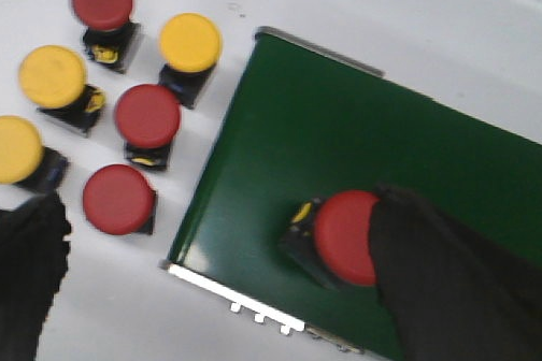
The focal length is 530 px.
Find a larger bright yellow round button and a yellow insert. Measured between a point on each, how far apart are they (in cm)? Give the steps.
Larger bright yellow round button: pixel (189, 38), depth: about 31.3 cm
Yellow insert: pixel (53, 70), depth: about 30.0 cm
Offset across the image: about 7.9 cm
Depth offset = 31.3 - 30.0 = 1.3 cm
Total distance = sqrt(offset across the image^2 + depth offset^2) = sqrt(7.9^2 + 1.3^2) = 8.0 cm
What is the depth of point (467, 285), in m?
0.08
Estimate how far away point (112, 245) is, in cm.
34.7
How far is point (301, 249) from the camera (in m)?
0.25
